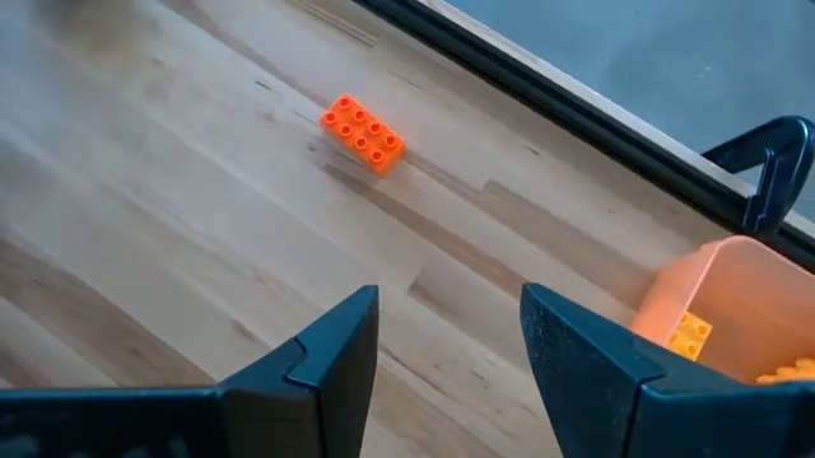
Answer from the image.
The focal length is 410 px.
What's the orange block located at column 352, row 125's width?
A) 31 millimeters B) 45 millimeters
A)
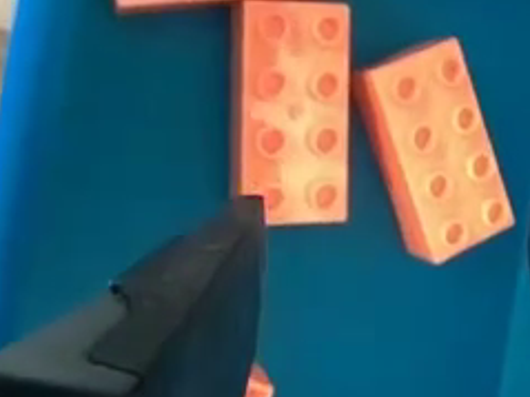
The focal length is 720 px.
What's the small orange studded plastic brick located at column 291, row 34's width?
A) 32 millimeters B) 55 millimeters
A)
